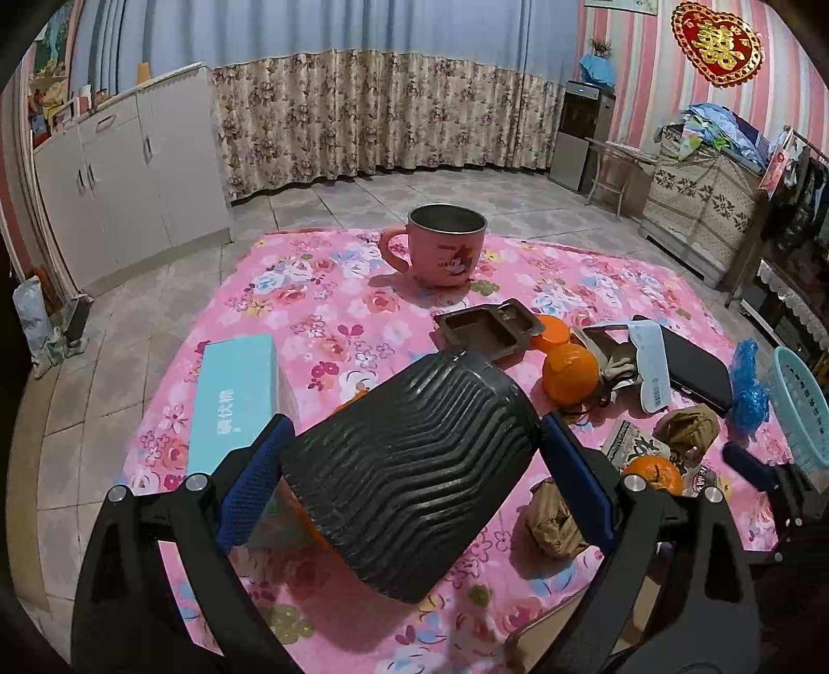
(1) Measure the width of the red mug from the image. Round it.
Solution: 9 centimeters.
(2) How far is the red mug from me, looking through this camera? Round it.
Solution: 28 centimeters.
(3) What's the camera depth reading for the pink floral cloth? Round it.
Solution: 29 centimeters.
